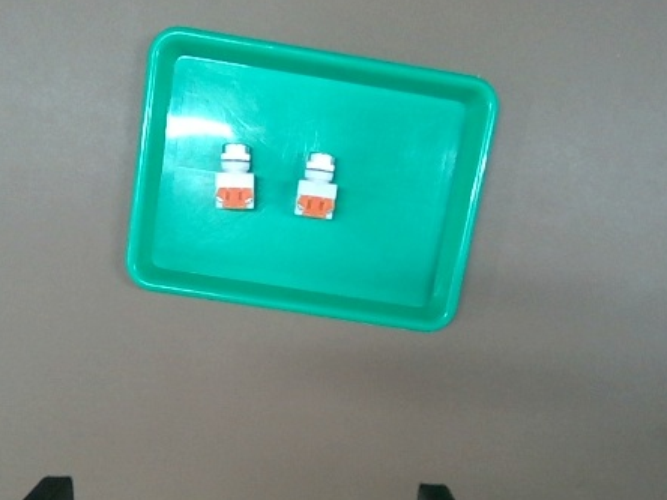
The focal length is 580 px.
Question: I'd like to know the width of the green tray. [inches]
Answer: about 13.2 in

